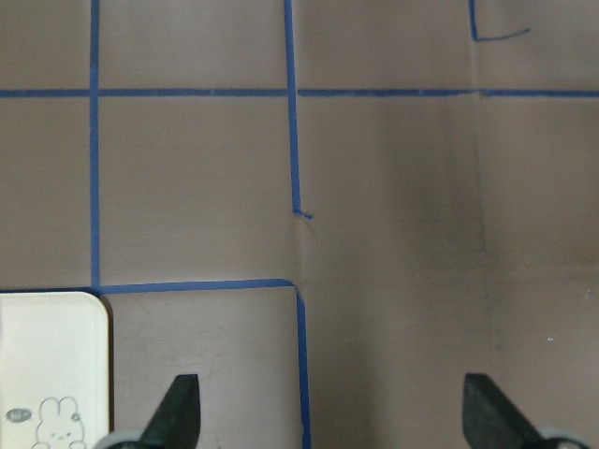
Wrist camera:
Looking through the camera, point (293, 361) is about 519mm away.
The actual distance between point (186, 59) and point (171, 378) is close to 386mm.
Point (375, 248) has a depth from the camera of 539mm.
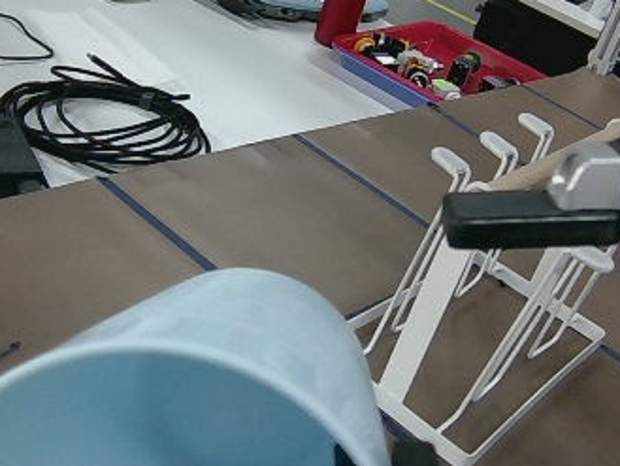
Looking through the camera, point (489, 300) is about 738mm away.
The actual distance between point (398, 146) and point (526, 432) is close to 413mm.
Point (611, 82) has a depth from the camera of 1365mm.
